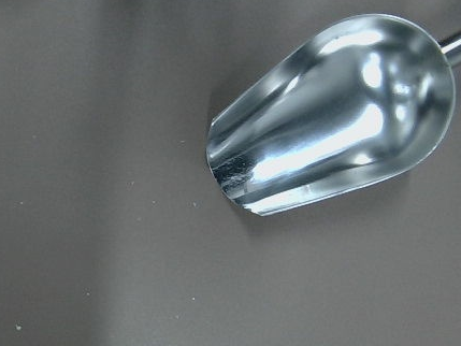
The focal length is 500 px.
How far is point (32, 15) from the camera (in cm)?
32.9
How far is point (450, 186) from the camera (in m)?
0.330
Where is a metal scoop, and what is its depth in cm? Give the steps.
Location: (355, 107)
Edge pixels: (335, 25), (386, 177)
Span in pixels = √((386 - 335)² + (177 - 25)²) = 160 px
Physical span ≈ 9.6 cm
Depth = focal length × physical span / span in pixels = 500 × 9.6 / 160 = 30.0 cm
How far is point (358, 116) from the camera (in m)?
0.305
